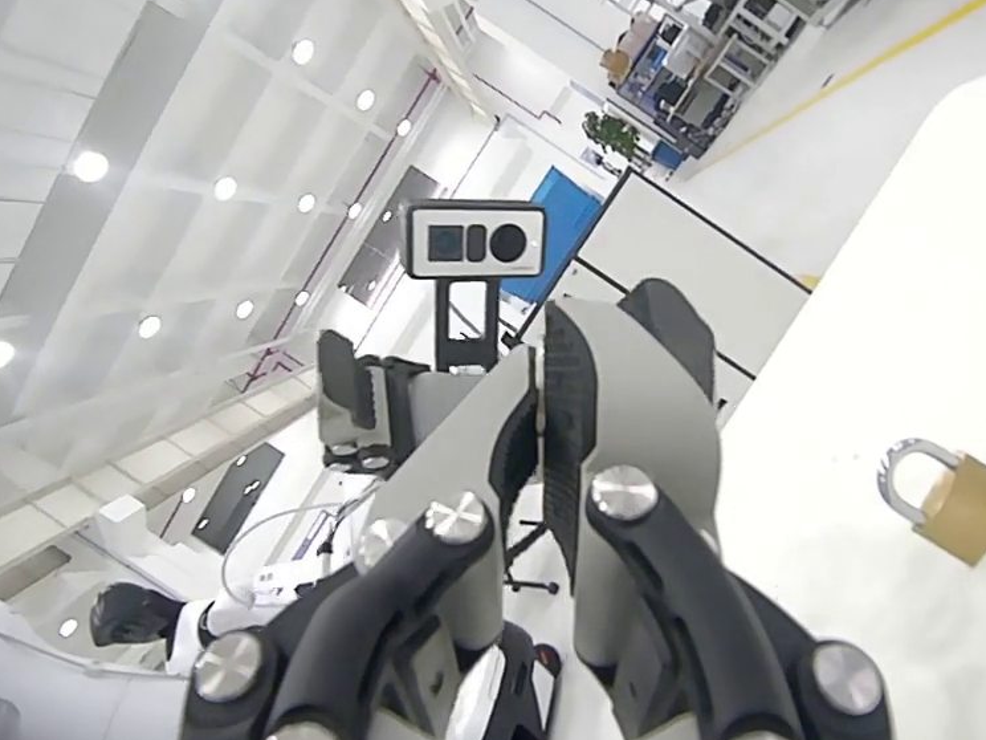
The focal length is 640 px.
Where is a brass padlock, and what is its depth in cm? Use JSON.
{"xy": [970, 499], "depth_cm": 28.4}
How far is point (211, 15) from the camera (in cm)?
377.6
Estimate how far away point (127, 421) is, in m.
5.204
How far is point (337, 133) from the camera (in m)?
5.774
